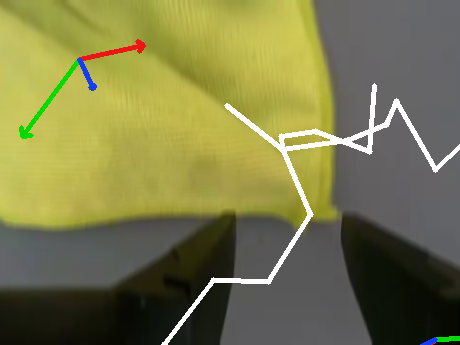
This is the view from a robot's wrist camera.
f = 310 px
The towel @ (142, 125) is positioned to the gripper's left.
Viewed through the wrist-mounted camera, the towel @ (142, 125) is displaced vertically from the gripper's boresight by 35 mm up.
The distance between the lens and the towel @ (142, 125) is 104 mm.
